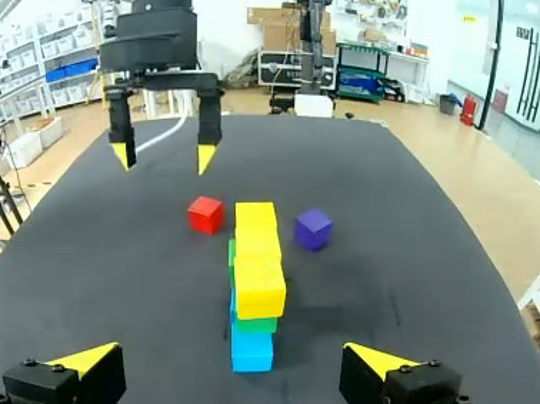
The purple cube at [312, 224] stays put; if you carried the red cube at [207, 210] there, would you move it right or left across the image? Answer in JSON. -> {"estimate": "right"}
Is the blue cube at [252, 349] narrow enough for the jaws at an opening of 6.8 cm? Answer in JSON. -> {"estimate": true}
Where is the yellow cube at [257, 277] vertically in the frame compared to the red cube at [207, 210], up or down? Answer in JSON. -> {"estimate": "down"}
